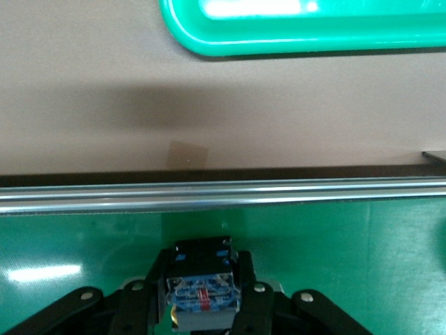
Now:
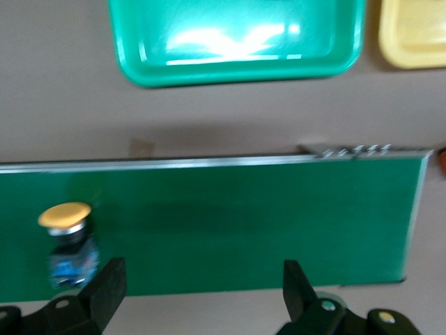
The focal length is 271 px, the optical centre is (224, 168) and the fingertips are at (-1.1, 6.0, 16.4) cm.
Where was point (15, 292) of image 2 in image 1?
out of view
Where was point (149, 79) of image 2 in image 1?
[210, 43]
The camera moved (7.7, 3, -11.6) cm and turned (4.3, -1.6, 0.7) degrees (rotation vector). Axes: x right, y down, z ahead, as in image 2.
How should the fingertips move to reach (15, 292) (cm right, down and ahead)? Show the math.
Match in image 1: out of view, so can't triangulate
Depth by eye: about 28.8 cm
Right of the camera: about -22.5 cm
Down from the camera: about 13.4 cm
Offset = (right, down, depth) - fingertips = (-22.5, 13.4, 28.8) - (-1.1, 6.0, 16.4) = (-21.4, 7.4, 12.4) cm
Between the fingers? no
